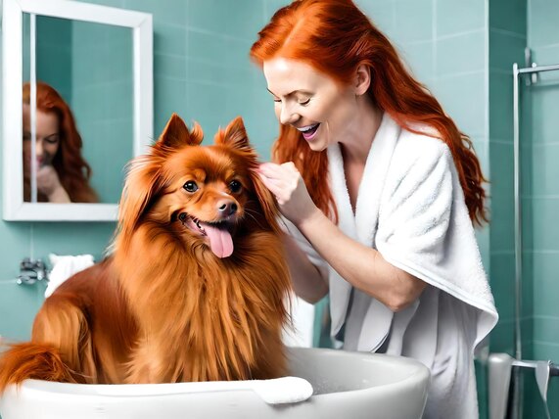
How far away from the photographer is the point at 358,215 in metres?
1.45

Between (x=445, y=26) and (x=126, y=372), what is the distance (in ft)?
5.77

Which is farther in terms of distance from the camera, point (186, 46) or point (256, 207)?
point (186, 46)

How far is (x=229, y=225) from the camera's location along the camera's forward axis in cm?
107

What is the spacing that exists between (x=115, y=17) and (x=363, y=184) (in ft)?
4.56

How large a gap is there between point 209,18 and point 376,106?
155 cm

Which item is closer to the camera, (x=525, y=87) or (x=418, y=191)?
(x=418, y=191)

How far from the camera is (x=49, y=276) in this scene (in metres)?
2.27

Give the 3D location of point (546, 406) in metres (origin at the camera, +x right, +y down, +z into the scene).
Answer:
(0.82, 0.60, 2.21)

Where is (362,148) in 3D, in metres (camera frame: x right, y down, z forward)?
(0.17, -0.13, 1.49)

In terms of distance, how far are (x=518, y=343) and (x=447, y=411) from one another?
40.2 inches

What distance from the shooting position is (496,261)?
2341 millimetres

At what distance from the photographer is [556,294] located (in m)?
2.46

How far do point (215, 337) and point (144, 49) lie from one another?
1.73m

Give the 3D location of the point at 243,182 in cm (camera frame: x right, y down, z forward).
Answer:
(-6, -4, 112)

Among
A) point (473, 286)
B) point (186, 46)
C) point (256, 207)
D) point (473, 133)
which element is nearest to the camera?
point (256, 207)

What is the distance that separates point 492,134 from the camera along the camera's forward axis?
2316 mm

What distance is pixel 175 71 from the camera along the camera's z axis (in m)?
2.70

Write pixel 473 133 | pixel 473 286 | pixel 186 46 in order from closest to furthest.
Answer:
pixel 473 286 → pixel 473 133 → pixel 186 46

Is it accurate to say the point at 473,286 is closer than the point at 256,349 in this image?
No

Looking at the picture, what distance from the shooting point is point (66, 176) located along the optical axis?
2.35 metres

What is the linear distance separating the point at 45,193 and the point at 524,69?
162 cm

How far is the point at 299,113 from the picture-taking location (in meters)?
1.31
